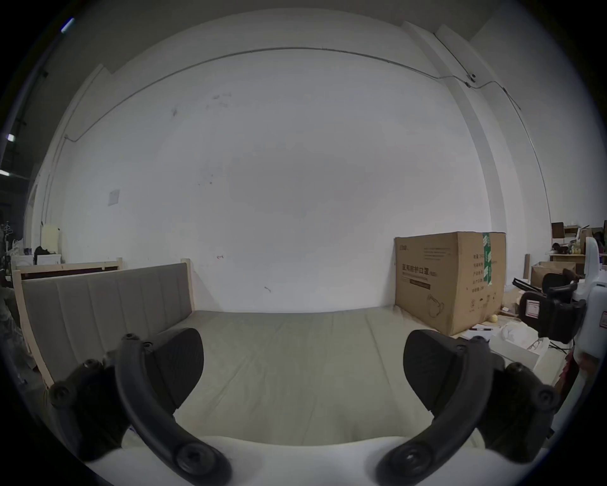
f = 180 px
Pixel (366,293) sits 120 cm from the camera.
Pixel (282,109) has a depth from the camera of 121 cm.
The segment joining pixel (366,293) and pixel (197,207) has a length of 138 cm.
Pixel (393,255) sits 122 cm from the camera.
Measured from the camera, pixel (382,214) is 123 cm away.
As the crow flies, pixel (382,214) to pixel (393,255) is 31 cm.
